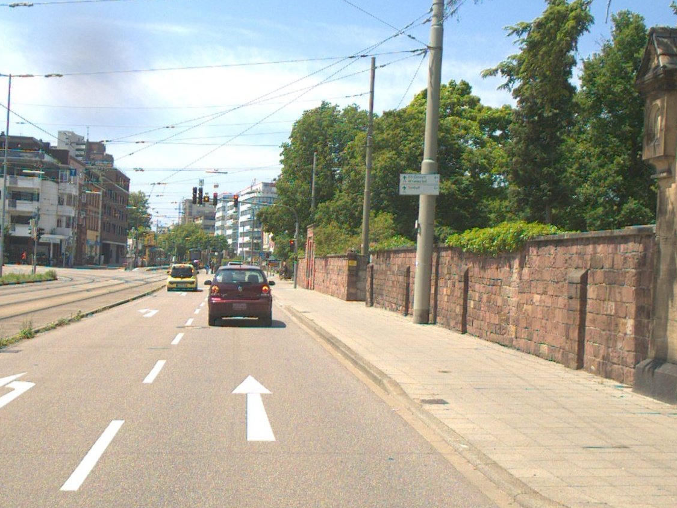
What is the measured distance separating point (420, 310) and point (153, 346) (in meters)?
9.16

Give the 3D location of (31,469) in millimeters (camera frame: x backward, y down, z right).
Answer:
(-7151, 1541, -2310)

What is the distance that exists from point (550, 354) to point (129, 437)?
9.30 metres

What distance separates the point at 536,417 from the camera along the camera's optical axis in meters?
9.83

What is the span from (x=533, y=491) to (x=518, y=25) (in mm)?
6411

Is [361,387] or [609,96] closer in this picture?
[361,387]

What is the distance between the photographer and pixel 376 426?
9.29 metres

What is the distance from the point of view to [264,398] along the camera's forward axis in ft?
36.1

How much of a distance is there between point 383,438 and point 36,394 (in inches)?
174

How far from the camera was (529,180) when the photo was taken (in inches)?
1432

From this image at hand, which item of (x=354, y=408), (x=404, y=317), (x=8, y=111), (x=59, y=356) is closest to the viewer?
(x=354, y=408)

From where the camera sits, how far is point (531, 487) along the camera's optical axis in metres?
6.86

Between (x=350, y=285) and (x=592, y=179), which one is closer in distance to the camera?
(x=350, y=285)

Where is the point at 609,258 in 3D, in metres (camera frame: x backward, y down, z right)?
(-13.79, 0.06, 3.74)

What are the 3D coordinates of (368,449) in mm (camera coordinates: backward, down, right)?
(-8257, 1576, 252)

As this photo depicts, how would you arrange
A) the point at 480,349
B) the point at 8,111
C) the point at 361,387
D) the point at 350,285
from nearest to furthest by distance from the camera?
1. the point at 361,387
2. the point at 480,349
3. the point at 350,285
4. the point at 8,111

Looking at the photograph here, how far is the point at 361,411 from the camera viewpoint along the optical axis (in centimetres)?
1011

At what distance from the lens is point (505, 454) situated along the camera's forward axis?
8.04 meters

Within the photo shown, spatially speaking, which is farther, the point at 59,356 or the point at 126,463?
the point at 59,356

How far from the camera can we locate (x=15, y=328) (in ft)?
66.2

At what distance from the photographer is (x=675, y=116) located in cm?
1158

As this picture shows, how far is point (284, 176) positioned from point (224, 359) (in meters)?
64.3

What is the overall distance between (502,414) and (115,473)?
4.41 m
